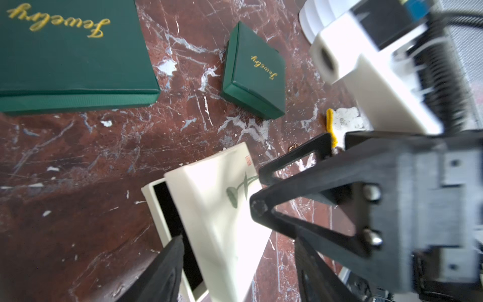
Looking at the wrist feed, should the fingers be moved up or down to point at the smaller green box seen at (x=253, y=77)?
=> Up.
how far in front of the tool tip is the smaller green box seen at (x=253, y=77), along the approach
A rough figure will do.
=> 15 cm.
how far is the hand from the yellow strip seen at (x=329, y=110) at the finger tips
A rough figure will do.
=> 35 cm.
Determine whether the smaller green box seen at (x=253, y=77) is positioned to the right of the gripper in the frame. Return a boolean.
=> True
